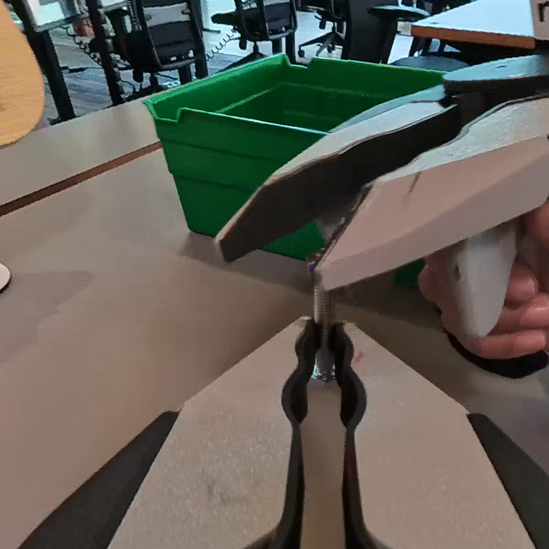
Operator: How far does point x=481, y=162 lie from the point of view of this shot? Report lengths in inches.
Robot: 4.3 inches
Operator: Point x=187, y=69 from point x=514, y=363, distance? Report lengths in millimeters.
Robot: 3807 millimeters
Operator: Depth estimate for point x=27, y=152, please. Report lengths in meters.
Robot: 0.618 meters
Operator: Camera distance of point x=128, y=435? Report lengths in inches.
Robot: 9.6 inches
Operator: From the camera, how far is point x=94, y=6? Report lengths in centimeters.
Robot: 87.6 centimeters
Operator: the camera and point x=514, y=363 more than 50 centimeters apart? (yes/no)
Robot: no
